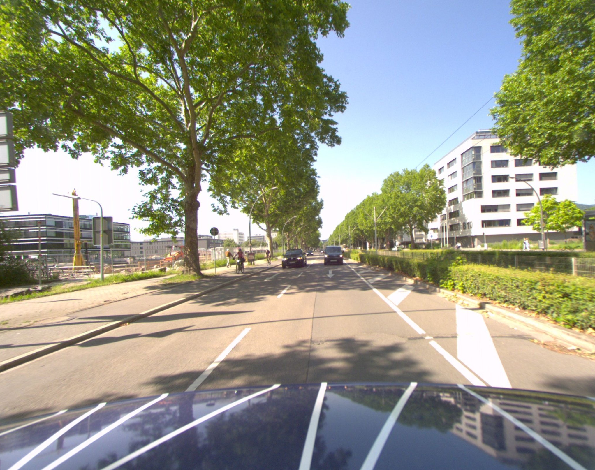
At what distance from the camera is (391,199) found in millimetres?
61173

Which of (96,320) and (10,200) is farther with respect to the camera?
(96,320)

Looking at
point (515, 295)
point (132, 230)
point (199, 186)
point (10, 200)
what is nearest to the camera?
point (515, 295)

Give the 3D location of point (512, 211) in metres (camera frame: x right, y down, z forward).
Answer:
(47.44, -5.07, 54.04)

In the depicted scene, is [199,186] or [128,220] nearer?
[128,220]

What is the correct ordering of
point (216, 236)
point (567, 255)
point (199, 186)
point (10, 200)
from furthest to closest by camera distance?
point (216, 236), point (199, 186), point (567, 255), point (10, 200)

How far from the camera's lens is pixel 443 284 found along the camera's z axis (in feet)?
28.2

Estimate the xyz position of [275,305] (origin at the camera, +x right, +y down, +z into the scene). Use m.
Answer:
(-0.65, 2.19, 8.20)

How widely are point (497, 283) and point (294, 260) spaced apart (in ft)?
59.7

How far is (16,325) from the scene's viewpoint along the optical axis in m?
7.20

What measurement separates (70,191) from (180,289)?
6915 cm

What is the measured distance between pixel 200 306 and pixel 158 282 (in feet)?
23.6

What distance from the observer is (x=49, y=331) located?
6.57 m

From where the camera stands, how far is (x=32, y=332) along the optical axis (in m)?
6.53

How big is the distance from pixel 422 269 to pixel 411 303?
3311 millimetres

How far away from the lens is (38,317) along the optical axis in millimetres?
7977

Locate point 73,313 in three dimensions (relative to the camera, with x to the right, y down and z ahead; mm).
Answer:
(-6325, 2277, 8181)

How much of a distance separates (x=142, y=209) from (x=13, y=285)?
13.5 metres

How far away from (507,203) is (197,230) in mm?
64791

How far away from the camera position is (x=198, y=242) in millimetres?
16452

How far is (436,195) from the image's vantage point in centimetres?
5533

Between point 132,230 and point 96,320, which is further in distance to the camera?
point 132,230

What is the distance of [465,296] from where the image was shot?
23.5ft
